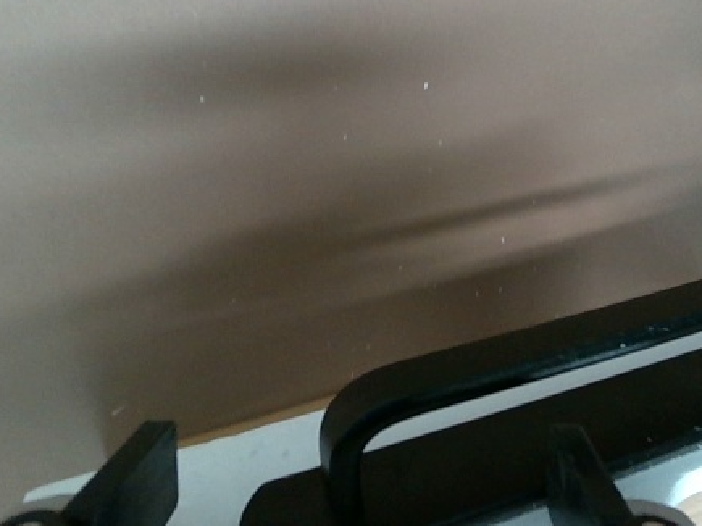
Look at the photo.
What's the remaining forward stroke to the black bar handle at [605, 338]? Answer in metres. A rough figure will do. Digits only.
0.01

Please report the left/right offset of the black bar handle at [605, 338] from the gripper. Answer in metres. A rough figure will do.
0.07 right

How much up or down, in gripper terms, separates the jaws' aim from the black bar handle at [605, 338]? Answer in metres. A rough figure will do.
0.02 up

